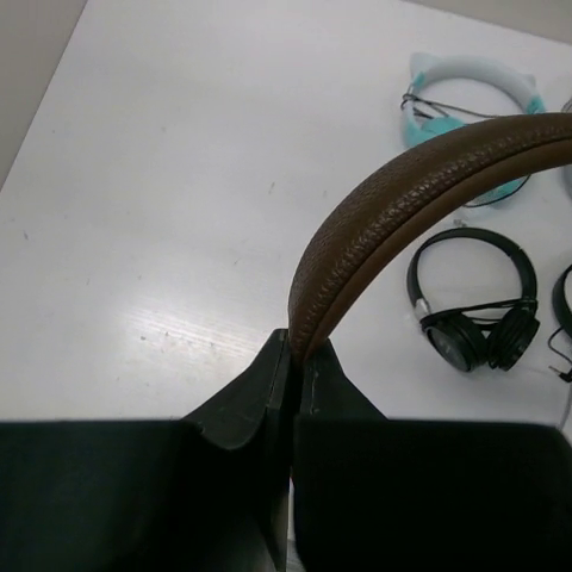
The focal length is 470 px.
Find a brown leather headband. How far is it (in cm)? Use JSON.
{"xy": [417, 179], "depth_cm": 10.9}
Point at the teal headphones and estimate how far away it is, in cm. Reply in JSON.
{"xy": [465, 95], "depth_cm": 61.0}
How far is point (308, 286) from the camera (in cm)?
11.8
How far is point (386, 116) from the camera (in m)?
0.60
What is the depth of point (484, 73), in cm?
60.5
